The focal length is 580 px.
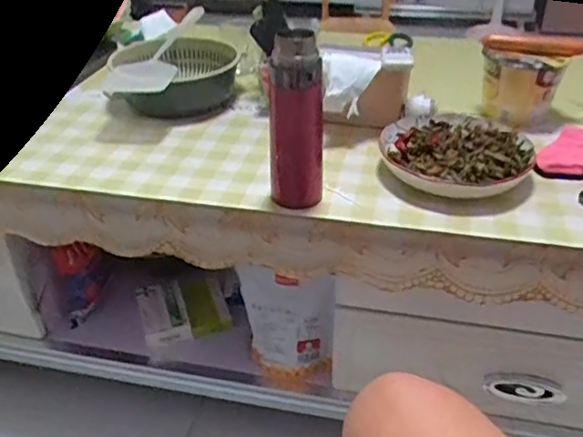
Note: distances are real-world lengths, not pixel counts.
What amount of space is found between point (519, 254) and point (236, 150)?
1.426 feet

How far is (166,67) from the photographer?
945mm

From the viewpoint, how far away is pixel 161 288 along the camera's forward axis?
1.152 meters

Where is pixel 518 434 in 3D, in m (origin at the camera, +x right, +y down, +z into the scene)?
(0.363, 0.345, 0.926)

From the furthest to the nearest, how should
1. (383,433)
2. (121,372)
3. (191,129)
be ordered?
(121,372) → (191,129) → (383,433)

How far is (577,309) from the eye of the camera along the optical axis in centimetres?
73.7

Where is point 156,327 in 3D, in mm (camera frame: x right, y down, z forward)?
(-242, 195, 1038)

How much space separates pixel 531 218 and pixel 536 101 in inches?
13.54

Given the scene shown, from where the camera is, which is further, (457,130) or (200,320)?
(200,320)

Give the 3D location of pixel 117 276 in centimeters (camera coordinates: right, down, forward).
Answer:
(-34.5, 11.4, 114.9)

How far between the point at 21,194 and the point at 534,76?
2.678 feet

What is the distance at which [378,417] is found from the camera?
50.2cm

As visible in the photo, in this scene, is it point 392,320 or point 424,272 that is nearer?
point 424,272

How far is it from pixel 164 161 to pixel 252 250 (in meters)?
0.213

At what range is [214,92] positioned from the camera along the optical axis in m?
1.033

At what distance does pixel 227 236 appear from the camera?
79.3cm

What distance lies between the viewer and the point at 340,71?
2.823 ft

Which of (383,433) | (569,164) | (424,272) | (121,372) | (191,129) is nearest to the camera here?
(383,433)

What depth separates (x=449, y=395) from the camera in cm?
52.0

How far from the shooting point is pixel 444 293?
77.2 centimetres

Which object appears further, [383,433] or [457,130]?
[457,130]

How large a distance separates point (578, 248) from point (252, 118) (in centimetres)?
55.7

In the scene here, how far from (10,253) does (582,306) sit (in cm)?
85.9
